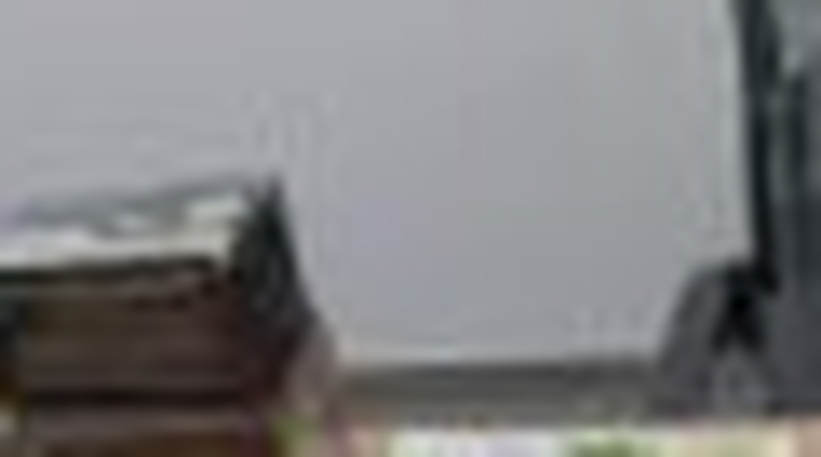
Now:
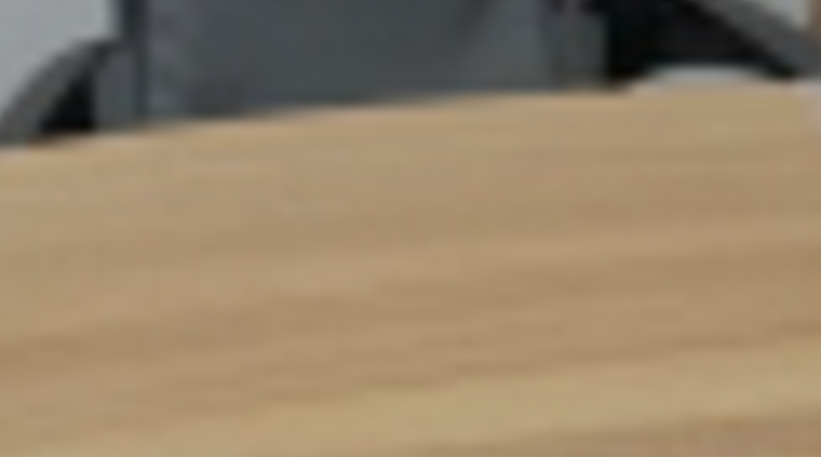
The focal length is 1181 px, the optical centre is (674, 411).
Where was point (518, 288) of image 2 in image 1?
out of view
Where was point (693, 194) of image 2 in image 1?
out of view
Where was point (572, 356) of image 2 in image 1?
out of view
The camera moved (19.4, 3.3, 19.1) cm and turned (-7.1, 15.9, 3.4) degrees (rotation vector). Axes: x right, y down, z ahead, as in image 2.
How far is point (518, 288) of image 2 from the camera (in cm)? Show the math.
Same point in image 1: out of view, so can't triangulate
Depth by eye: about 35.0 cm
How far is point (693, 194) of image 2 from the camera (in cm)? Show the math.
Same point in image 1: out of view, so can't triangulate
Depth by eye: about 39.7 cm
